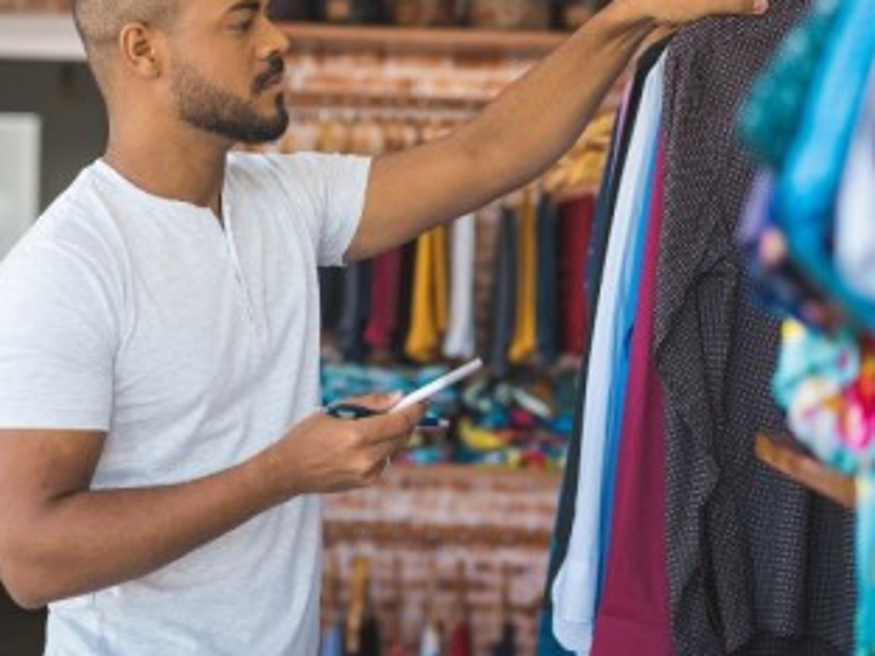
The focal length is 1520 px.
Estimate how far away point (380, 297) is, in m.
4.66
